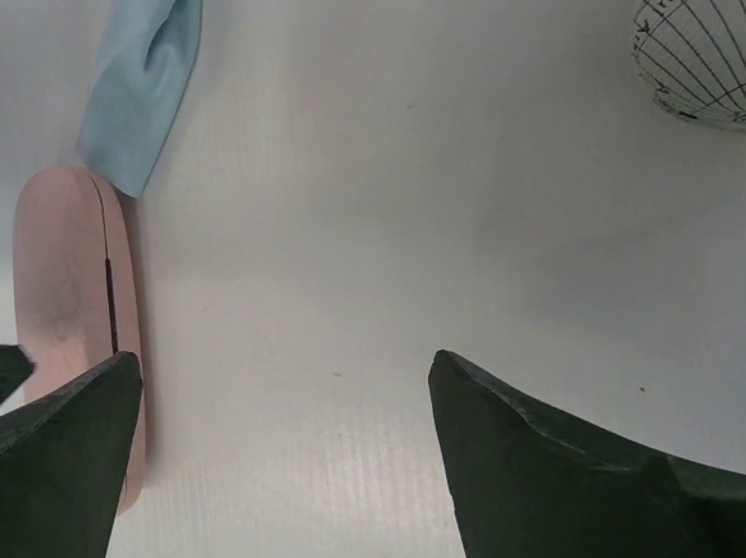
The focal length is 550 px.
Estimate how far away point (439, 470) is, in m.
0.182
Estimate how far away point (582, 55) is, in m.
0.149
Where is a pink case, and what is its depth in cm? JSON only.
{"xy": [77, 324], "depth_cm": 22.3}
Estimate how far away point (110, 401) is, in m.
0.122
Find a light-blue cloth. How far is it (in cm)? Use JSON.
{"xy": [145, 58], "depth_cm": 21.2}
